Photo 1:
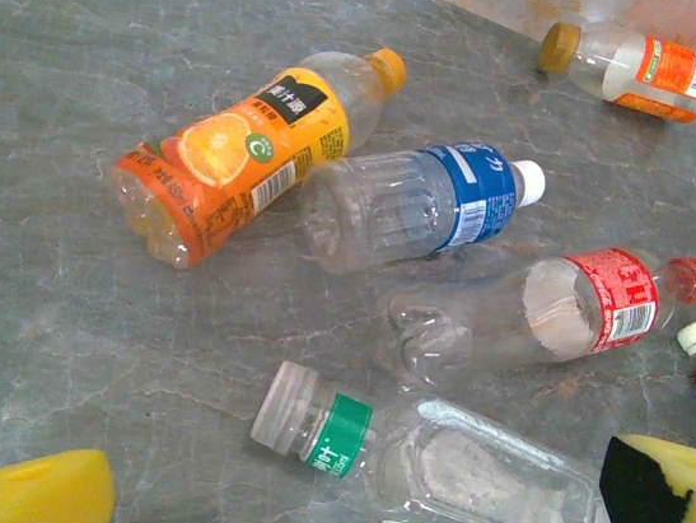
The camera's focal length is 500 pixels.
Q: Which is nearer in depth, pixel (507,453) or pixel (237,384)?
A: pixel (507,453)
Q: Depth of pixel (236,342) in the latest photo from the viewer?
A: 270 mm
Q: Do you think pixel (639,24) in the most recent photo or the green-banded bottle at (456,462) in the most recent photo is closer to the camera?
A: the green-banded bottle at (456,462) in the most recent photo
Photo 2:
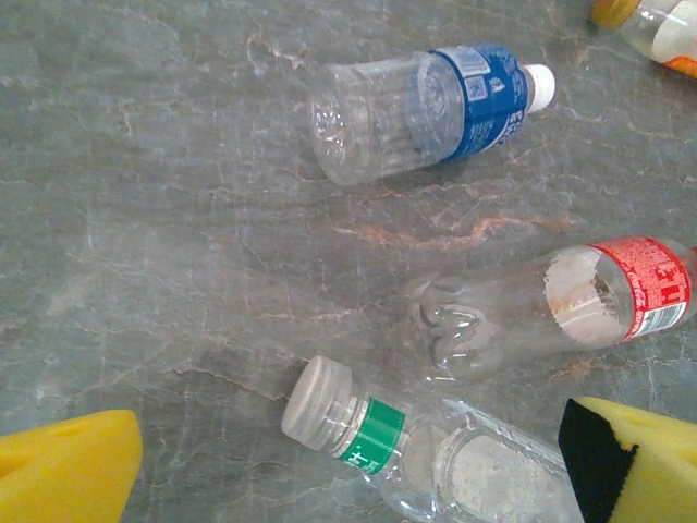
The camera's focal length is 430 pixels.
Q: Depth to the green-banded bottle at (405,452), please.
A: 190 mm
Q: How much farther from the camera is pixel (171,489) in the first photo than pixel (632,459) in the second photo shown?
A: 159 mm
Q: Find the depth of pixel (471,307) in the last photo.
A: 204 mm
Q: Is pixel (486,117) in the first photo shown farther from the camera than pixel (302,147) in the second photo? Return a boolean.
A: true
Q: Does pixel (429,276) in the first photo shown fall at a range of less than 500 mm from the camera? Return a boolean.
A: true
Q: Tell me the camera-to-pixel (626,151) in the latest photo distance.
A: 345 mm
